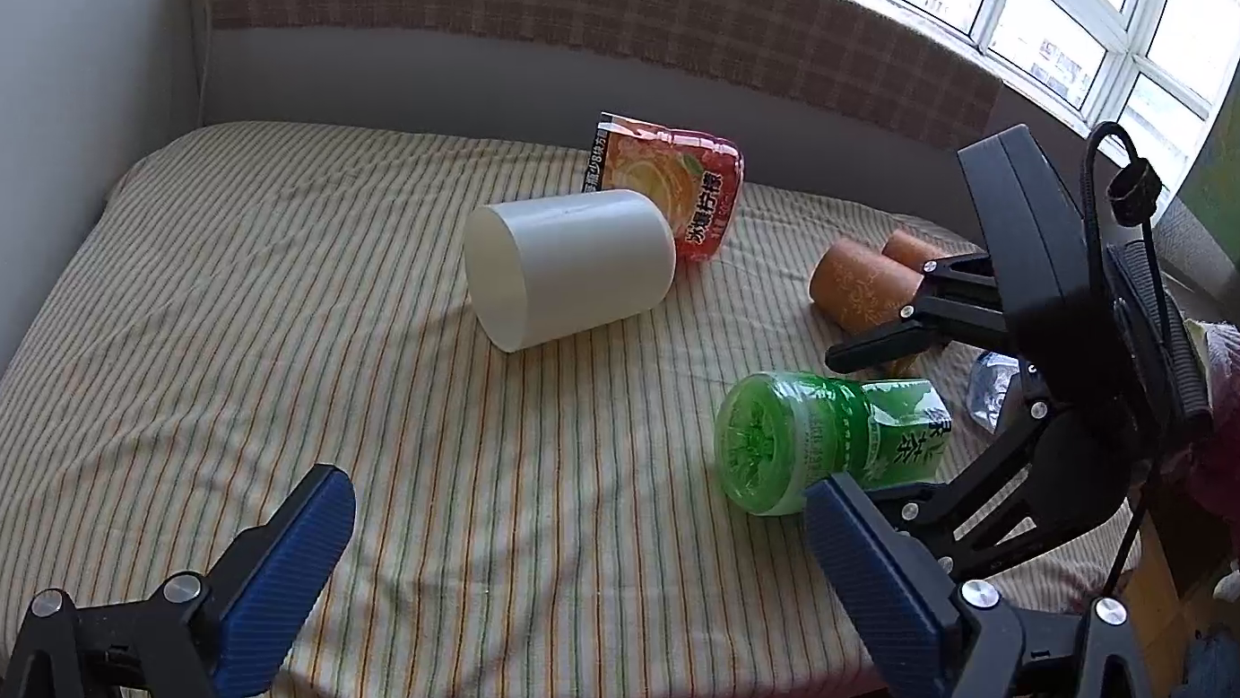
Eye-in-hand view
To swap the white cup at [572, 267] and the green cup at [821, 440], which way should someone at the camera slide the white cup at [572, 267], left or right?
right
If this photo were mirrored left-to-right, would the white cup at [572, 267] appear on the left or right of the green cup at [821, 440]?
right
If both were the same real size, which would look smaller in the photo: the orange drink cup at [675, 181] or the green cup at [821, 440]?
the orange drink cup
